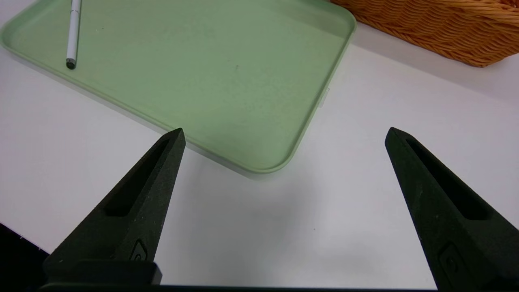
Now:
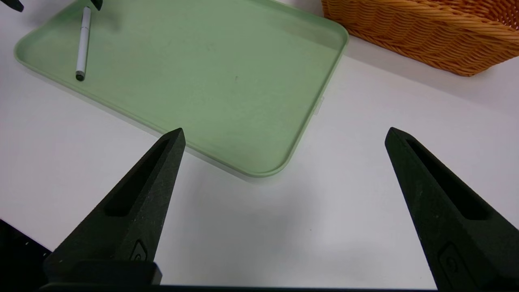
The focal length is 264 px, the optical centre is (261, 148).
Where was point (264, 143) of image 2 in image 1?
[266, 137]
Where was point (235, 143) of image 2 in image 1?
[235, 137]
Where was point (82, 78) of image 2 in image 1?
[73, 67]
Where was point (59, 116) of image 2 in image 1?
[49, 106]
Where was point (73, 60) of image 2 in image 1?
[63, 46]
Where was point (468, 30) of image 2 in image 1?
[487, 17]
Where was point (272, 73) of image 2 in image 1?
[274, 62]
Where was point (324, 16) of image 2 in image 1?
[331, 1]
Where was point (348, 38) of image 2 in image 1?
[356, 25]
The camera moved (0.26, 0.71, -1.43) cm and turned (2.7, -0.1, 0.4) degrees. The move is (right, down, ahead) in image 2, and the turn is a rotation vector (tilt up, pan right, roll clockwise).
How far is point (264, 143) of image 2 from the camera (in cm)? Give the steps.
Same point in image 1: (266, 137)
Lens distortion: small
Without the rotation = (266, 137) rotated by (-2.7, 0.1, -0.4) degrees = (266, 149)
Parallax in y = 149 - 143 = 6 px, too small to triangulate
Depth ~ 29.4 cm
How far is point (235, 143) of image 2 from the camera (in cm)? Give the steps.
Same point in image 1: (235, 137)
Lens distortion: small
Without the rotation = (235, 137) rotated by (-2.7, 0.1, -0.4) degrees = (235, 150)
Parallax in y = 150 - 143 = 7 px, too small to triangulate
Depth ~ 29.2 cm
